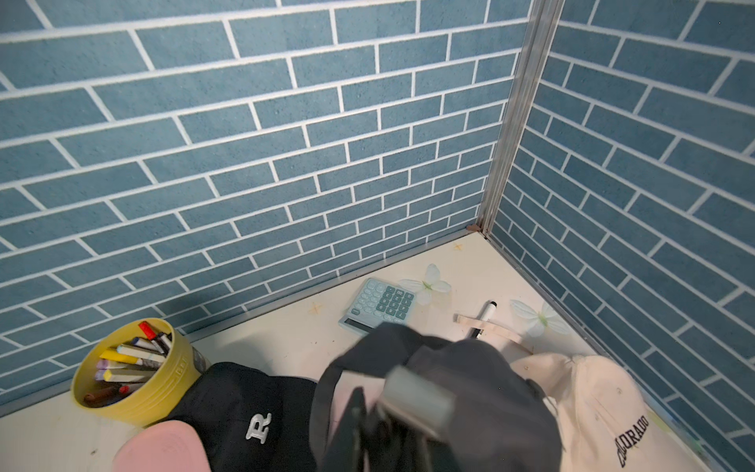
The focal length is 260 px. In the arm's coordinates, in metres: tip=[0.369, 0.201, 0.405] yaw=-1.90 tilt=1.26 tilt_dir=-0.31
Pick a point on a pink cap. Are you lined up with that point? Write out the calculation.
Pink cap: pixel (166, 448)
Where the gripper would land, going straight down: below the image
Error right in the image ≈ -0.308 m
Error up in the image ≈ 0.041 m
Image right, in the arm's axes = (cos(yaw), sin(yaw)) = (cos(-1.90), sin(-1.90)) = (-0.323, -0.946)
Image up, in the arm's axes = (-sin(yaw), cos(yaw)) = (0.946, -0.323)
Move = error right × image right + error up × image up = -0.308 × (-0.323, -0.946) + 0.041 × (0.946, -0.323) = (0.138, 0.278) m
Target = tip + move = (0.369, 0.201) + (0.138, 0.278) = (0.507, 0.479) m
Distance to move = √(0.138² + 0.278²) = 0.310 m
Lined up (within 0.02 m)? 0.310 ≥ 0.02, so no
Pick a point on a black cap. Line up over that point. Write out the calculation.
Black cap: pixel (245, 408)
Where the gripper would land, going straight down: below the image
Error right in the image ≈ -0.220 m
Error up in the image ≈ 0.084 m
Image right, in the arm's axes = (cos(yaw), sin(yaw)) = (cos(-1.90), sin(-1.90)) = (-0.323, -0.946)
Image up, in the arm's axes = (-sin(yaw), cos(yaw)) = (0.946, -0.323)
Move = error right × image right + error up × image up = -0.220 × (-0.323, -0.946) + 0.084 × (0.946, -0.323) = (0.151, 0.181) m
Target = tip + move = (0.369, 0.201) + (0.151, 0.181) = (0.520, 0.382) m
Distance to move = √(0.151² + 0.181²) = 0.236 m
Lined up to begin with (within 0.02 m)? 0.236 ≥ 0.02, so no
